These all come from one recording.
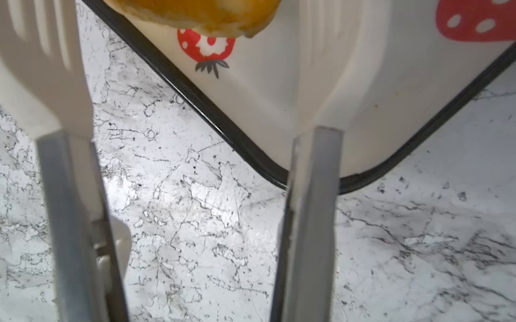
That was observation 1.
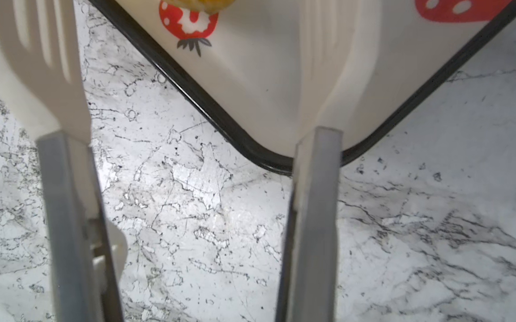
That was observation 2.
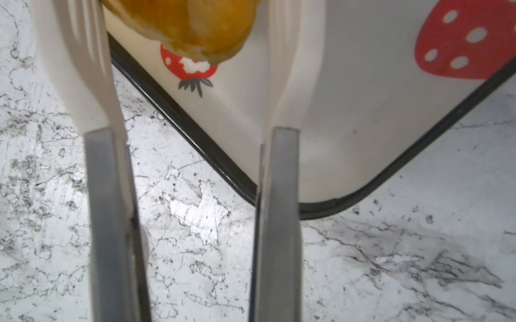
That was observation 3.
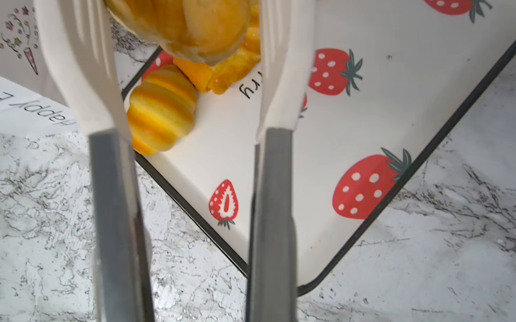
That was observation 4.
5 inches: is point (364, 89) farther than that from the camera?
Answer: yes
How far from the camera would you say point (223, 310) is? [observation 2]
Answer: approx. 8 inches
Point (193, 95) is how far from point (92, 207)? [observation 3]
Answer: approx. 4 inches
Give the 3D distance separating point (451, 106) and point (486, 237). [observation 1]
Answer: approx. 3 inches
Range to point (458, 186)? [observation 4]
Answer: approx. 12 inches
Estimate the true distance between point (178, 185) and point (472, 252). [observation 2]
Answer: approx. 6 inches
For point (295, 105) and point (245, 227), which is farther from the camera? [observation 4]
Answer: point (245, 227)
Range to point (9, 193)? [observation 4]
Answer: approx. 12 inches
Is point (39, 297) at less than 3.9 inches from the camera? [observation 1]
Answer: no
